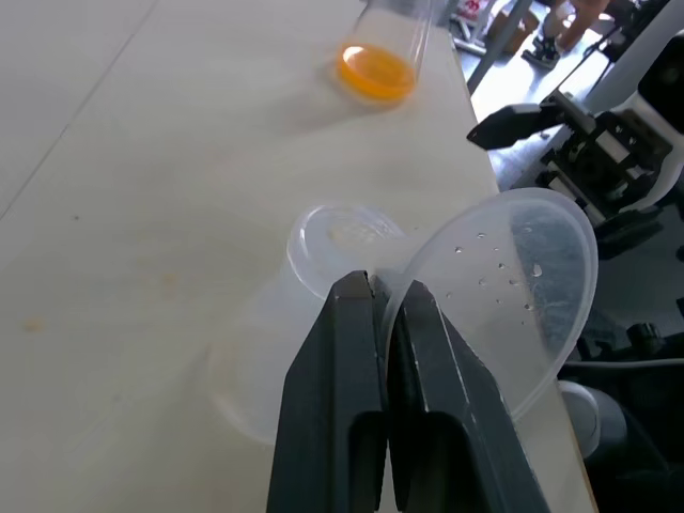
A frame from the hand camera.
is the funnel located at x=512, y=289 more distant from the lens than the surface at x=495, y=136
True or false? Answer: False.
